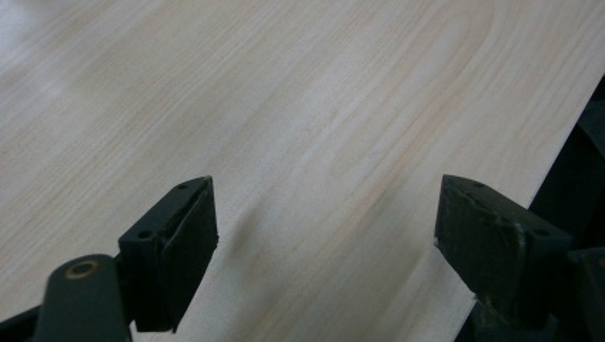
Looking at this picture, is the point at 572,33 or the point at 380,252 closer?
the point at 380,252

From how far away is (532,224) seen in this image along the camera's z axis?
63mm

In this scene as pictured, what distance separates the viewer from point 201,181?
0.086 meters

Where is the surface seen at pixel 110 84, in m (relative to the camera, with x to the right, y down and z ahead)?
(-0.086, -0.039, 0.139)

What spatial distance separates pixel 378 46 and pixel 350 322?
115 mm

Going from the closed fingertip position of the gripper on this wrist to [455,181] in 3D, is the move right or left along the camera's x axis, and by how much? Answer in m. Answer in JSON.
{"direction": "right", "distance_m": 0.032}

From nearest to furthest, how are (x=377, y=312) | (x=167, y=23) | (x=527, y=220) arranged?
(x=527, y=220) → (x=377, y=312) → (x=167, y=23)

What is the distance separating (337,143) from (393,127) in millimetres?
24

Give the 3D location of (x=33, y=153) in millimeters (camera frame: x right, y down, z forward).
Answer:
(-111, -7, 128)

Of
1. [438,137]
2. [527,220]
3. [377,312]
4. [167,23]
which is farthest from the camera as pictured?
[167,23]

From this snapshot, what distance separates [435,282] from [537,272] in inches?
1.82

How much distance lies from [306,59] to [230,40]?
38 mm

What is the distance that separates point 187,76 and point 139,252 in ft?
0.323

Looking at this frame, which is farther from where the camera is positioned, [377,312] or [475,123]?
[475,123]

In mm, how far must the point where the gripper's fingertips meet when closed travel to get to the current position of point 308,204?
10

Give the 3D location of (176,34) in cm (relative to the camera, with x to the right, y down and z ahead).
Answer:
(-6.0, -6.5, 14.8)

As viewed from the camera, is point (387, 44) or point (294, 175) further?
point (387, 44)

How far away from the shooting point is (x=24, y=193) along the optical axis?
0.121 meters

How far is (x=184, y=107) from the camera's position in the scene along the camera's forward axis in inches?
5.22

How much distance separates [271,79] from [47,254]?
109 mm

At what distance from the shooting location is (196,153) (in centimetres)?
12.4

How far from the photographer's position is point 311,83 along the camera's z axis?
13.4 centimetres

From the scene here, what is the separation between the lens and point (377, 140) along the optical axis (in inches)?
4.84

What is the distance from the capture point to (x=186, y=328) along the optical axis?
4.01 inches

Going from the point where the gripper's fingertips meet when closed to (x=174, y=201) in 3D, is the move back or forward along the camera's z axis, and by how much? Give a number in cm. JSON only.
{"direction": "back", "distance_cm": 3.6}

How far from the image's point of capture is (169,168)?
4.83 inches

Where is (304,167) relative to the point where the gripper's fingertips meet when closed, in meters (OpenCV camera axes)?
(-0.009, -0.008, 0.008)
